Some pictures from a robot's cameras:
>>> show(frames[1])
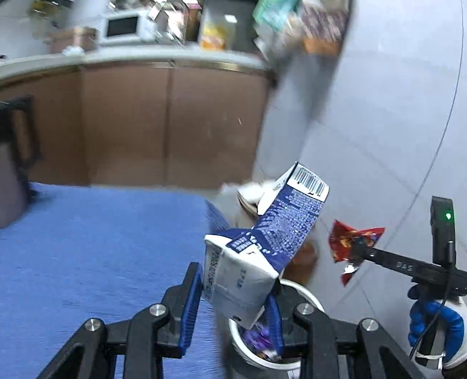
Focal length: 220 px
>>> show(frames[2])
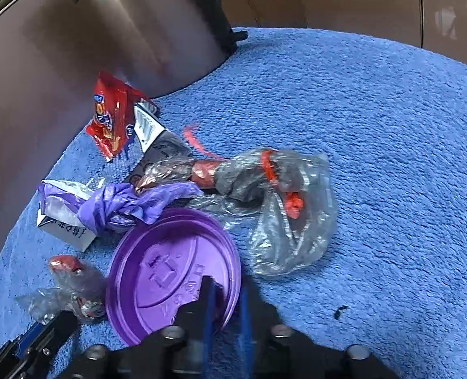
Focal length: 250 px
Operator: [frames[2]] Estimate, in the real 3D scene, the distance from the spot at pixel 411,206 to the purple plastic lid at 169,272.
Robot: Somewhere around 155 millimeters.
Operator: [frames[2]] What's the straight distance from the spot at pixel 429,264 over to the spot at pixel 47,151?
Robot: It's about 453 millimeters.
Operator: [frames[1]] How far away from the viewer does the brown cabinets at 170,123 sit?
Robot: Its depth is about 974 millimeters.
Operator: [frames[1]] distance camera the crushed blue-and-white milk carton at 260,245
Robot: It's about 107 millimeters away.
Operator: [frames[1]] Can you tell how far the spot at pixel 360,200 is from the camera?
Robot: 552 millimeters.
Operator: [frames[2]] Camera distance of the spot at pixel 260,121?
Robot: The depth is 208 millimeters.
